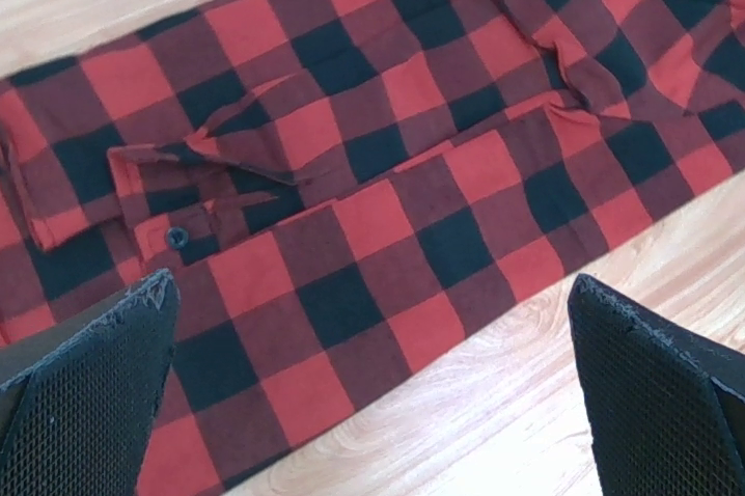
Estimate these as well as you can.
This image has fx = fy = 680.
[request] distance from fingertips to the cloth @ x=367, y=144? No need to be exact. Answer in a sentence.
[reply] Distance from the claw tips to the cloth @ x=367, y=144 is estimated at 28cm.
